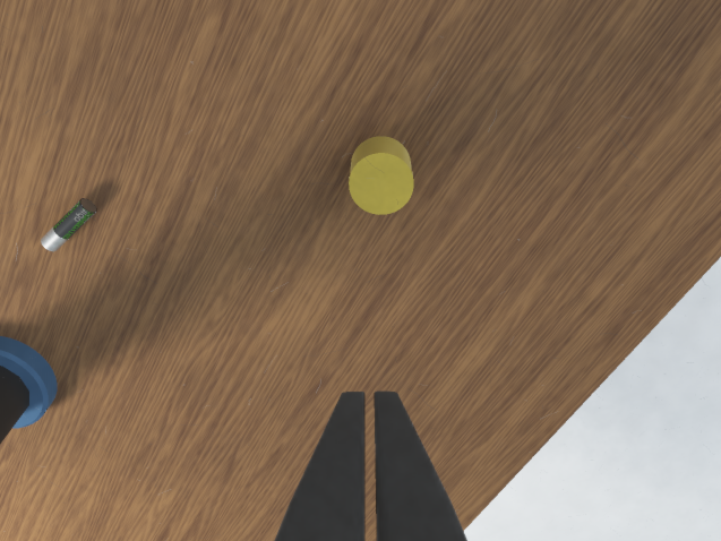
**Question:** Do you think the point at (512, 142) or the point at (606, 351) is closer to the camera? Answer in a sentence.
**Answer:** Between the point at (512, 142) and the point at (606, 351), the lens is nearest to the point at (512, 142).

**Question:** Need to know the nearer one: the point at (400, 34) or the point at (290, 358). Answer in a sentence.
**Answer:** For the point at (400, 34) versus the point at (290, 358), closer to the camera is the point at (400, 34).

**Question:** How far is the cylinder seen at (380, 175) from where the picture was taken? Answer in a sentence.
**Answer:** From where the picture was taken, the cylinder seen at (380, 175) is about 16.0 inches away.

**Question:** Please tell me whether the point at (231, 478) or the point at (145, 0) is farther from the camera. Answer in a sentence.
**Answer:** As for the point at (231, 478) and the point at (145, 0), the farther away is the point at (231, 478).

**Question:** What is the Euclidean distance between the cylinder seen at (380, 175) and the point at (512, 142)? Answer in a sentence.
**Answer:** The real-world distance between the cylinder seen at (380, 175) and the point at (512, 142) is approximately 4.1 inches.

**Question:** How far does the battery seen at (68, 224) lie from the point of view of this shot? Answer in a sentence.
**Answer:** The estimated depth of the battery seen at (68, 224) from the camera is 18.0 inches.

**Question:** distance camera the point at (492, 175)
Answer in a sentence.
**Answer:** From the lens, the point at (492, 175) is about 17.6 inches away.

